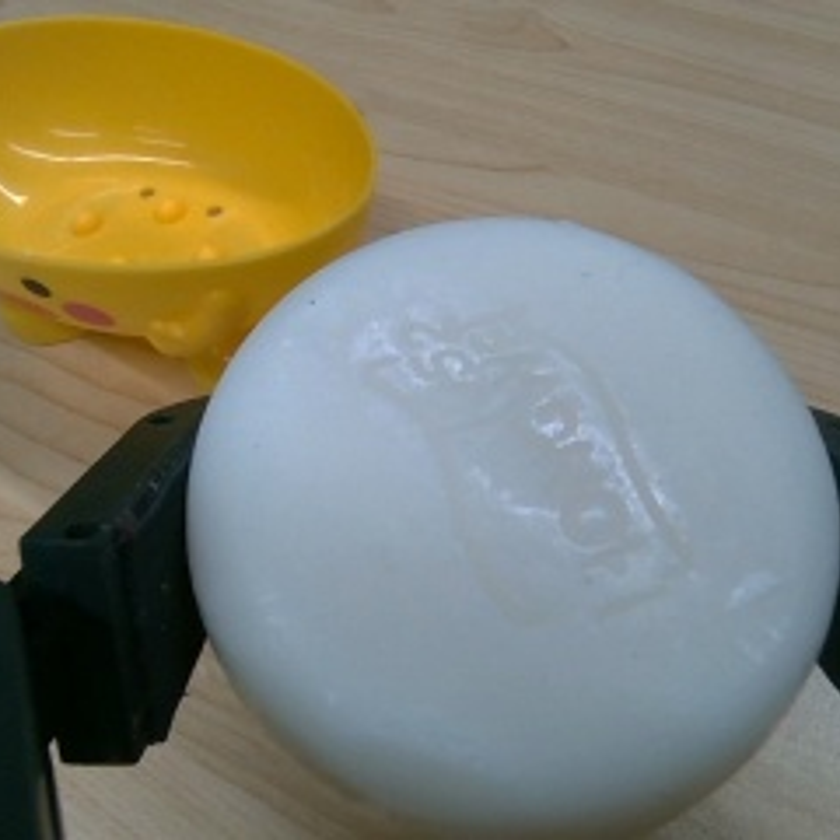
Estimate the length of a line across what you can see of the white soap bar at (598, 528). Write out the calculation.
Real span ≈ 5.6 cm
Endpoints: (190, 528), (838, 528)
Apparent span = 838 - 190 = 648 px
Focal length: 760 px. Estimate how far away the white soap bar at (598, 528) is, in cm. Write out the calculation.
Depth = focal length × real span / apparent span = 760 × 5.6 / 648 = 6.6 cm
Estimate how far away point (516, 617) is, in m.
0.058
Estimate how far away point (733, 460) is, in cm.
6.3
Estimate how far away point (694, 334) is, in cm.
6.8
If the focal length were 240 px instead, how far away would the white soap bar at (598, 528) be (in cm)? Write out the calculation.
Depth = focal length × real span / apparent span = 240 × 5.6 / 648 = 2.1 cm
